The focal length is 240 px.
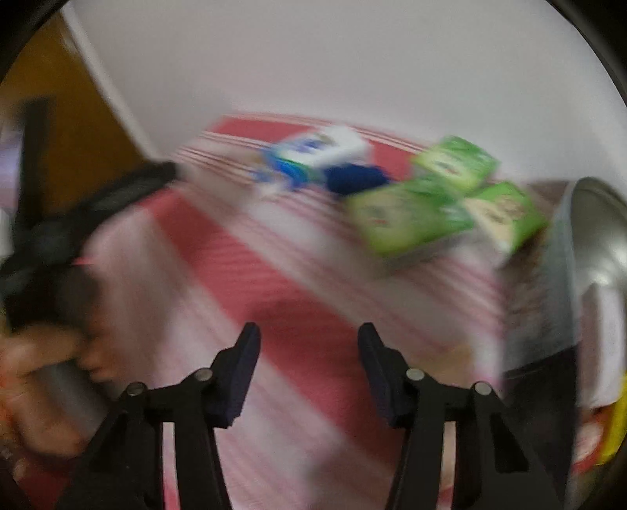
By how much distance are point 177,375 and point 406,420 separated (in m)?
0.18

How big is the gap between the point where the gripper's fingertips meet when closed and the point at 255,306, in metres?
0.07

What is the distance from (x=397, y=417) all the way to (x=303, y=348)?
0.10 m

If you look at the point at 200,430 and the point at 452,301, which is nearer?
the point at 200,430

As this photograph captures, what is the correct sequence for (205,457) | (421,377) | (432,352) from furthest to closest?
1. (432,352)
2. (421,377)
3. (205,457)

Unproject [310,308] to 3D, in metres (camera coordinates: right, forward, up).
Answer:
(-0.001, 0.173, -0.031)

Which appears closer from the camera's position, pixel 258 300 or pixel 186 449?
pixel 186 449

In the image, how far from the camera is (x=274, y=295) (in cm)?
18.4

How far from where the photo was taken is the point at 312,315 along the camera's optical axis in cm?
16.9

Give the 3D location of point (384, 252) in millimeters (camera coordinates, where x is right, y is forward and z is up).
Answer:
(46, 147, 9)

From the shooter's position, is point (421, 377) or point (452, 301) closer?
point (421, 377)

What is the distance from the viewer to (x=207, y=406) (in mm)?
63

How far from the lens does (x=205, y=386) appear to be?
0.225 ft

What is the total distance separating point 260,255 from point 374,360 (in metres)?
0.14

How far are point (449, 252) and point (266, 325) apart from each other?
0.15 m

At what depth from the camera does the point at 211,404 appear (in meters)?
0.07

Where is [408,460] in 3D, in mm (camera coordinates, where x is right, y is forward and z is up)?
(25, 43, -50)

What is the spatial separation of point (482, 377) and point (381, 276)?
0.11m

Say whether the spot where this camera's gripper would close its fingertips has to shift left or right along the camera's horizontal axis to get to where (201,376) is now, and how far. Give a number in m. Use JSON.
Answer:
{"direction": "left", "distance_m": 0.041}

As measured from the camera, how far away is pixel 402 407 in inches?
2.55

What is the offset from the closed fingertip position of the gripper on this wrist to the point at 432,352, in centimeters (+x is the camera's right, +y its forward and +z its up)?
(7.8, 0.7, -2.0)

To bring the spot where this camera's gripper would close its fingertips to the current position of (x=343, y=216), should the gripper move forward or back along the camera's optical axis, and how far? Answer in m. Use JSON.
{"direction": "forward", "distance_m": 0.081}

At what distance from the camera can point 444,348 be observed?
0.14m

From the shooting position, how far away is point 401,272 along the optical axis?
0.17 meters

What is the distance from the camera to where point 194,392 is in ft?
0.21

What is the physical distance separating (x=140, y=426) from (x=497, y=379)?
7.45 inches

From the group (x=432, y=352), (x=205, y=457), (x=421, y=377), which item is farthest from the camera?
(x=432, y=352)
